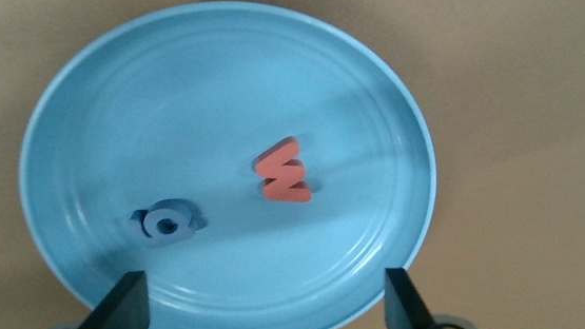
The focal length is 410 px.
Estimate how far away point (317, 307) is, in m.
0.24
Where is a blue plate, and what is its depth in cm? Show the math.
Position in the image: (167, 110)
Edge pixels: (20, 177), (434, 177)
Span in the image = 434 - 20 = 414 px
True span ≈ 19.3 cm
Depth = focal length · true span / span in the image = 410 · 19.3 / 414 = 19.1 cm
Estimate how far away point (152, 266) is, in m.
0.23
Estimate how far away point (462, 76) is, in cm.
20.5
